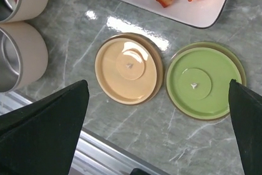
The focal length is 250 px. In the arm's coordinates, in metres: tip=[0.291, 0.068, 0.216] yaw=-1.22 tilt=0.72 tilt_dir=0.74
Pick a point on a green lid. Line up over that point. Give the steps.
Green lid: pixel (203, 80)
Going straight down, the gripper lands at: (210, 38)
Offset right in the picture ≈ -0.006 m
Offset up in the picture ≈ -0.057 m
Picture right, in the arm's axes = (cos(yaw), sin(yaw)) = (cos(-1.22), sin(-1.22)) = (0.344, -0.939)
Picture up, in the arm's axes = (-sin(yaw), cos(yaw)) = (0.939, 0.344)
Move = offset right * picture right + offset up * picture up = -0.006 * (0.344, -0.939) + (-0.057) * (0.939, 0.344) = (-0.056, -0.014) m
Target = tip + move = (0.291, 0.068) + (-0.056, -0.014) = (0.235, 0.054) m
Distance to move = sqrt((-0.056)^2 + (-0.014)^2) = 0.058 m
Lined up before the move (within 0.02 m)? 0.058 >= 0.02, so no
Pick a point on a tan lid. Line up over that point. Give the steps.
Tan lid: pixel (130, 68)
Going straight down, the gripper lands at: (210, 38)
Offset right in the picture ≈ -0.118 m
Offset up in the picture ≈ -0.048 m
Picture right, in the arm's axes = (cos(yaw), sin(yaw)) = (cos(-1.22), sin(-1.22)) = (0.344, -0.939)
Picture up, in the arm's axes = (-sin(yaw), cos(yaw)) = (0.939, 0.344)
Move = offset right * picture right + offset up * picture up = -0.118 * (0.344, -0.939) + (-0.048) * (0.939, 0.344) = (-0.086, 0.094) m
Target = tip + move = (0.291, 0.068) + (-0.086, 0.094) = (0.205, 0.162) m
Distance to move = sqrt((-0.086)^2 + 0.094^2) = 0.127 m
Lined up before the move (within 0.02 m)? 0.127 >= 0.02, so no
